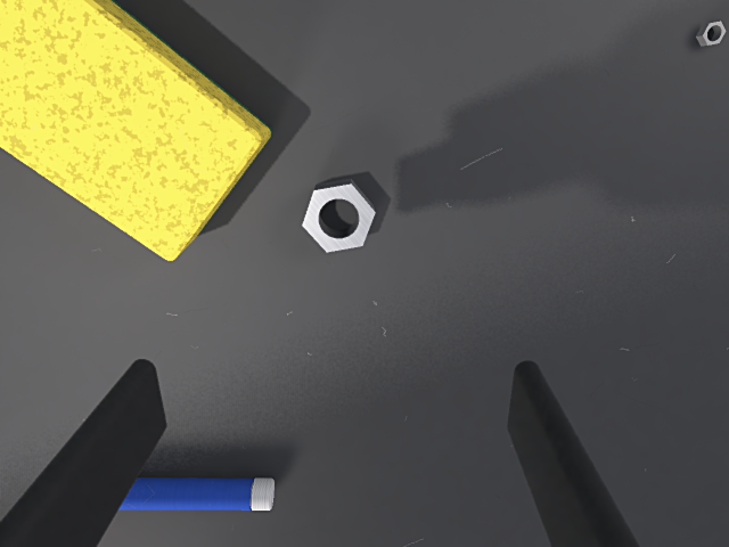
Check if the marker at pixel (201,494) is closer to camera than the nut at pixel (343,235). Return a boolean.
false

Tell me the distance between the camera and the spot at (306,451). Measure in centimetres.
approximately 31.2 cm

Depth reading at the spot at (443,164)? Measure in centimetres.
approximately 25.3 cm

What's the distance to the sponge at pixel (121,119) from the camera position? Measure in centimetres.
approximately 20.0 cm

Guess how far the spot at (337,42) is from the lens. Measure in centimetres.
approximately 23.1 cm

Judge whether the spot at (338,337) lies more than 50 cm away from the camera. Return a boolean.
false

